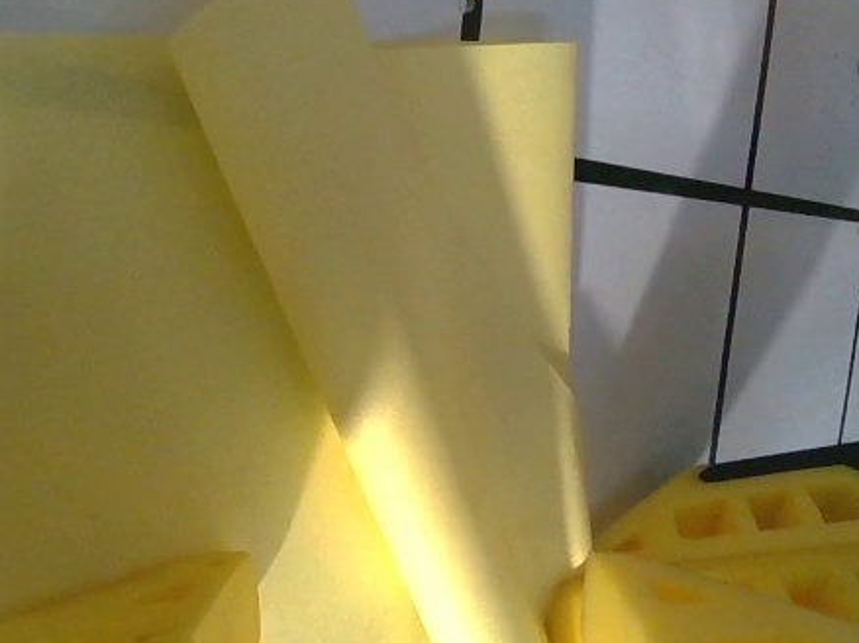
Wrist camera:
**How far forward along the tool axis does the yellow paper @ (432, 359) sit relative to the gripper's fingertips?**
0.8 inches.

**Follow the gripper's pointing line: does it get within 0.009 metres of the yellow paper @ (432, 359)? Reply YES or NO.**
NO.

